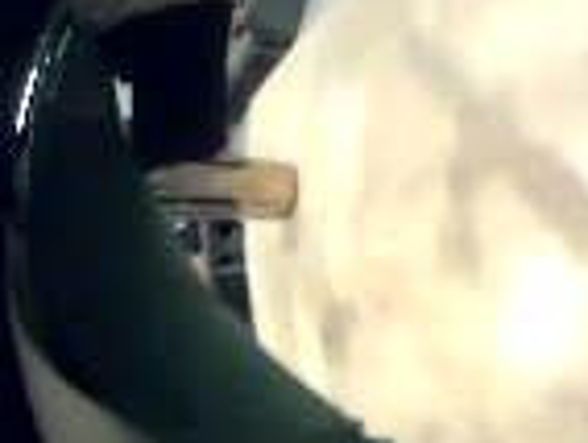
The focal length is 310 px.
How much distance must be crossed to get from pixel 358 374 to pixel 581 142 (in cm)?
44.3

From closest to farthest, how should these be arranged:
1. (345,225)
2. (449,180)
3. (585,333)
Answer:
(585,333), (449,180), (345,225)

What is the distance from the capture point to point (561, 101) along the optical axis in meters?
0.183

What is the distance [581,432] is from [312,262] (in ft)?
1.565

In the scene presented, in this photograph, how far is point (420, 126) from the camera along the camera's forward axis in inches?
13.51

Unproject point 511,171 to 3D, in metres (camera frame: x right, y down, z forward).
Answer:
(0.174, -0.046, 0.226)

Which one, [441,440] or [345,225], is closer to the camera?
[441,440]

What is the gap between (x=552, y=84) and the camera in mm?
191

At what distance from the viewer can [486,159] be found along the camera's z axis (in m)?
0.253

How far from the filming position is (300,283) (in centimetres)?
64.0

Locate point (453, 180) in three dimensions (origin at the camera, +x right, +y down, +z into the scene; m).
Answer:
(0.149, -0.043, 0.291)

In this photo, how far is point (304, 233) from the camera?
2.021 ft

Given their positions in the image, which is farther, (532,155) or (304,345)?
(304,345)

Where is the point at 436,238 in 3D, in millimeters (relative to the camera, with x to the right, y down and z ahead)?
(140, 17, 310)

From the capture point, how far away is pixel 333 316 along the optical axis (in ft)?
1.719

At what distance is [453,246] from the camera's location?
0.288 m

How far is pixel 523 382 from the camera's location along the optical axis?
0.210 m

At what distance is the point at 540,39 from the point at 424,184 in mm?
193

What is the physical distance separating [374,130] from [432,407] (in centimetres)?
35.6

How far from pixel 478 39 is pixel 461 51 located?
24mm

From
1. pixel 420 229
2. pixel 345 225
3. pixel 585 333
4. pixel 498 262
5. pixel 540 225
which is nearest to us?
pixel 585 333

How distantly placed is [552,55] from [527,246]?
178 millimetres

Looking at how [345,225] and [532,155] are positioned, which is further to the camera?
[345,225]
